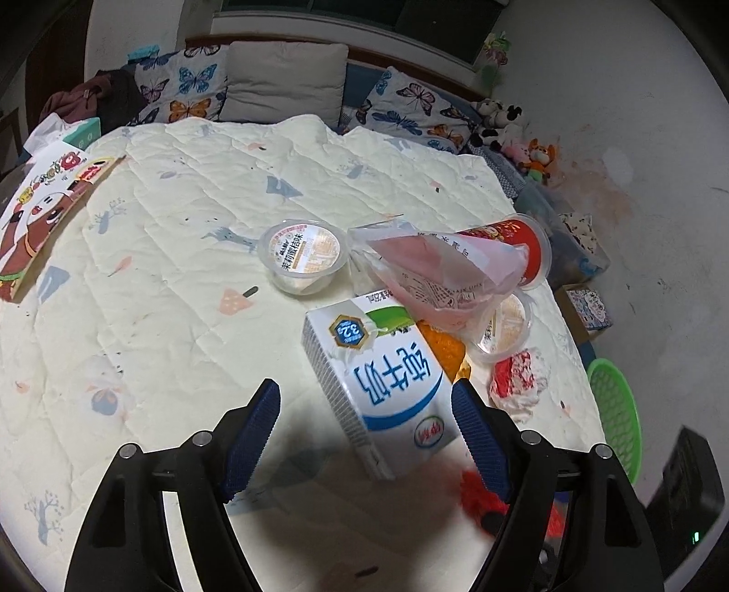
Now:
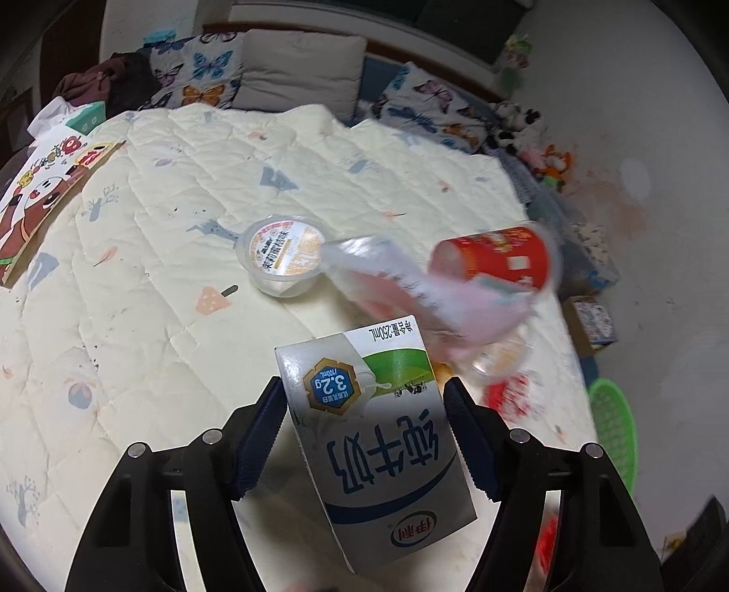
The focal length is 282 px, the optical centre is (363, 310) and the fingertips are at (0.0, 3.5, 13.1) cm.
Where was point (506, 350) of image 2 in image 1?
[508, 330]
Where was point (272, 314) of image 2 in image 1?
[294, 310]
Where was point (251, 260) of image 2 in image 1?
[272, 261]
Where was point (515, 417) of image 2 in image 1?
[521, 389]
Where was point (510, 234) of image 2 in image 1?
[501, 226]
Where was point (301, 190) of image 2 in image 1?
[305, 196]
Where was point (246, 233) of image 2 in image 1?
[264, 236]
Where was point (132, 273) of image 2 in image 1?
[150, 280]
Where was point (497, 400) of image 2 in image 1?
[504, 376]
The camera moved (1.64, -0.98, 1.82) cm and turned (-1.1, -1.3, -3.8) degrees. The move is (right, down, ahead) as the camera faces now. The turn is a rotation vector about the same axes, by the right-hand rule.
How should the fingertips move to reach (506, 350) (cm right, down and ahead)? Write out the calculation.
Same point in image 1: (508, 330)
Lens distortion: too large to triangulate
Depth by eye ≈ 19.2 cm
Right of the camera ≈ 10.8 cm
Down from the camera ≈ 3.1 cm
Offset = (right, down, depth) − fingertips = (10.8, 3.1, 19.2) − (0.0, 3.5, 13.1) = (10.8, -0.4, 6.1) cm
Between the fingers? no
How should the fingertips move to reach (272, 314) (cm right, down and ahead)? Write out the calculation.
Same point in image 1: (294, 310)
Lens distortion: small
With the camera's turn undone = (294, 310) rotated by (1.1, 1.3, 3.8) degrees = (301, 300)
Parallax in x = 301 − 272 = 29 px
Pixels from centre = 301 − 363 = -62 px
Depth = (focal length × move right − pixels from centre × move ahead) ÷ parallax = (282 × 1.64 − (-62) × 1.82) ÷ 29 = (462.48 − (-112.84)) ÷ 29 = 575.32 ÷ 29 = 19.8 cm
Right of the camera ≈ -6.7 cm
Down from the camera ≈ 0.3 cm
Offset = (right, down, depth) − fingertips = (-6.7, 0.3, 19.8) − (0.0, 3.5, 13.1) = (-6.7, -3.2, 6.7) cm
Between the fingers? no
